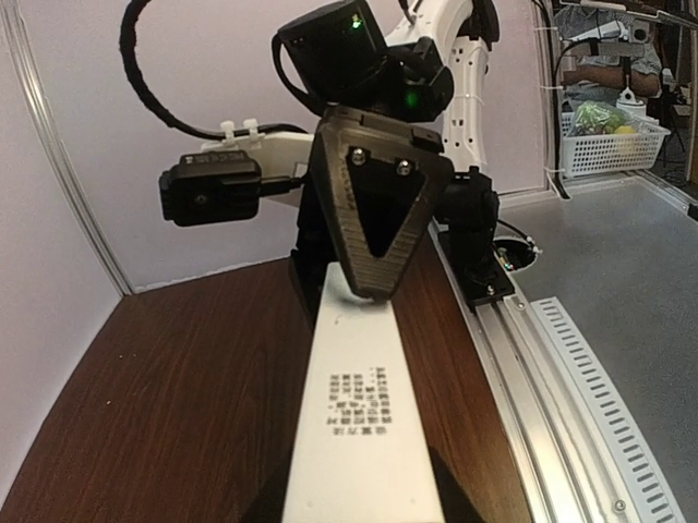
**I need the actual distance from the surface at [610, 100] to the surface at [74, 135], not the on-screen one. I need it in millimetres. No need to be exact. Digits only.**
1664

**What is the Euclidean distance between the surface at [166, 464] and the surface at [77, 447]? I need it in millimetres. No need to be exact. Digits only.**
189

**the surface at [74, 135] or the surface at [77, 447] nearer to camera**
surface at [77, 447]

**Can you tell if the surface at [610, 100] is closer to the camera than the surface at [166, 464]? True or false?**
False.

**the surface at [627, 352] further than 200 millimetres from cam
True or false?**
True.

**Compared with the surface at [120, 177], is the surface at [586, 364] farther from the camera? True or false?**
False.

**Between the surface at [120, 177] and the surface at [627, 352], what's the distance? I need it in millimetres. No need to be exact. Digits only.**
931

